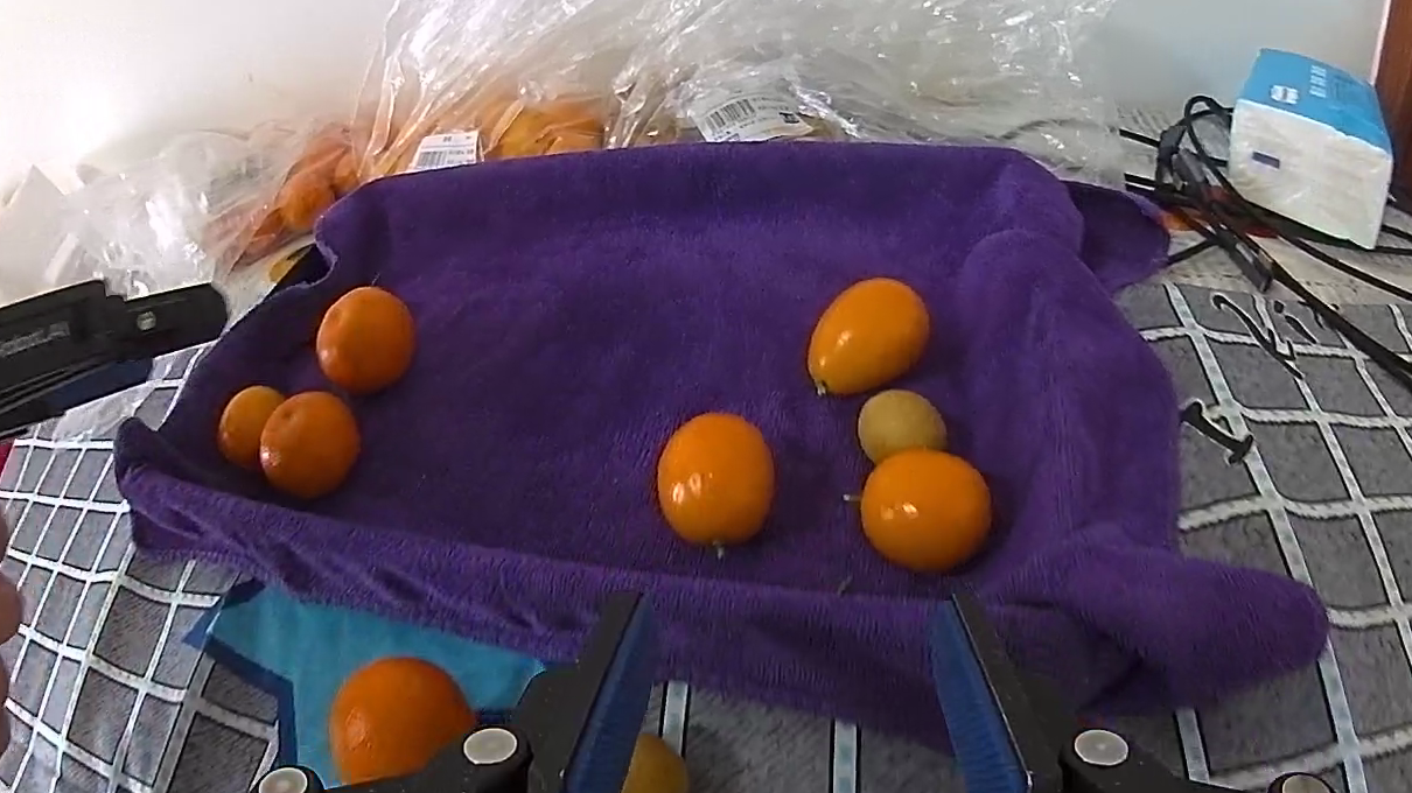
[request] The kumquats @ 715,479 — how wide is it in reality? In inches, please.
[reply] It's about 1.2 in across.
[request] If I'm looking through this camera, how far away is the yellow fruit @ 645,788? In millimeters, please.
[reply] About 140 mm from the camera.
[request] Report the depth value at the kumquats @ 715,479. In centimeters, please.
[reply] Its depth is about 18.2 cm.
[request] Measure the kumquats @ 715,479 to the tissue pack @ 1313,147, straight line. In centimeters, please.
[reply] About 31.8 cm, straight-line.
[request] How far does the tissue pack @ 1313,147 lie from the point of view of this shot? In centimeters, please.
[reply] Estimated at 26.1 cm.
